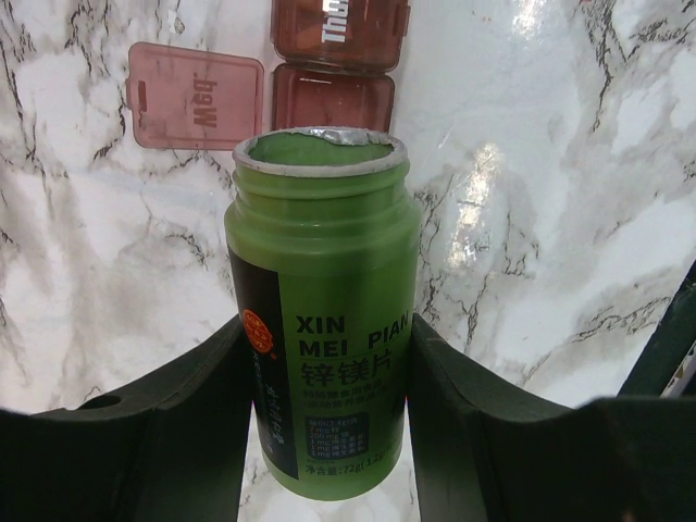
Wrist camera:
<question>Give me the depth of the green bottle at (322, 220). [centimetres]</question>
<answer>8.8 centimetres</answer>
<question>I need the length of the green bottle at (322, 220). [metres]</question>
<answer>0.109 metres</answer>
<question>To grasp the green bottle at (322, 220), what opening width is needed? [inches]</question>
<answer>1.7 inches</answer>
